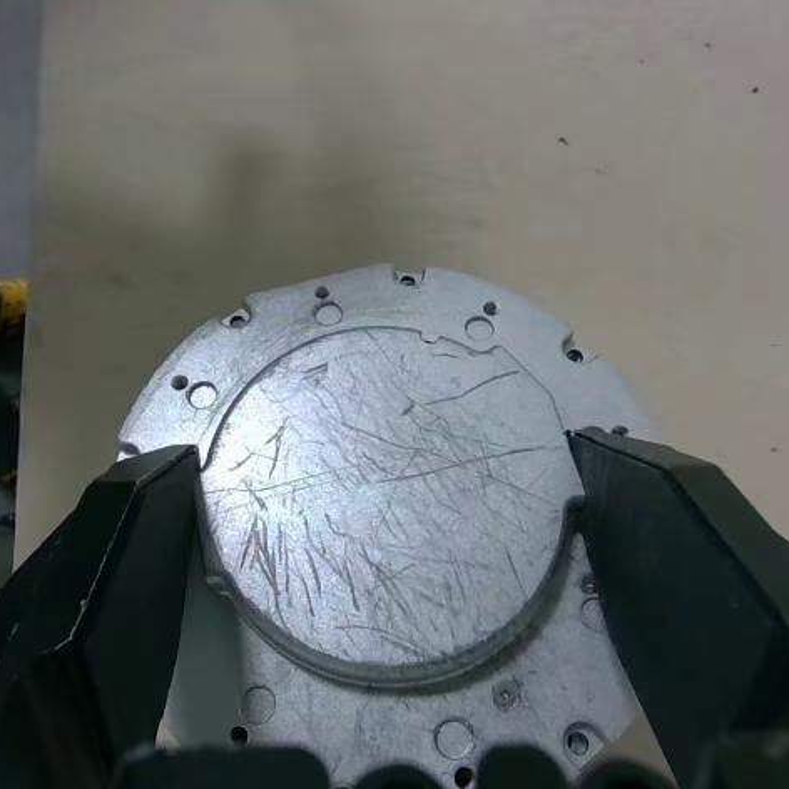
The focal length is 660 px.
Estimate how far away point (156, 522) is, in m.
0.08
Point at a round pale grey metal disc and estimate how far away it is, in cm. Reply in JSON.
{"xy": [375, 413], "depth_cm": 10.2}
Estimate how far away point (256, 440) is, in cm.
10.1
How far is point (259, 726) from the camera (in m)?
0.09
